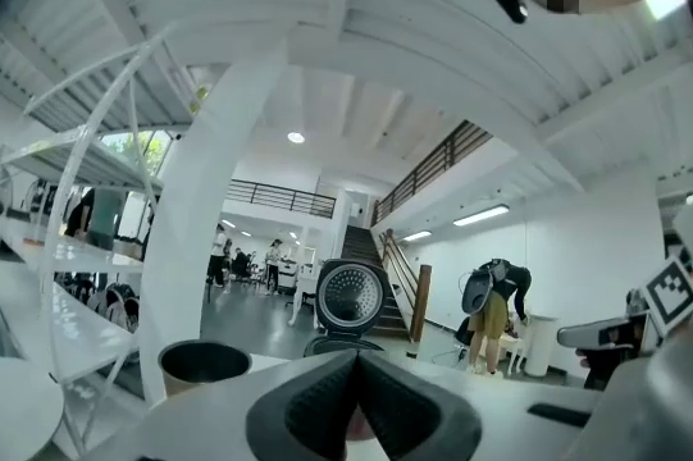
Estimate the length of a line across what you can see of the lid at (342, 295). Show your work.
Actual span ≈ 24.5 cm
Edge pixels: (317, 293), (383, 300)
Apparent span = √((383 - 317)² + (300 - 293)²) = 66 px
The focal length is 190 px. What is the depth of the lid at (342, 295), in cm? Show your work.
Depth = focal length · actual span / apparent span = 190 · 24.5 / 66 = 70.5 cm
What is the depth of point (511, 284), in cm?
165.7
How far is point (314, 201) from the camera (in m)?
6.160
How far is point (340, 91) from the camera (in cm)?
420.6
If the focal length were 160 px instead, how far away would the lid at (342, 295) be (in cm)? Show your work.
Depth = focal length · actual span / apparent span = 160 · 24.5 / 66 = 59.4 cm
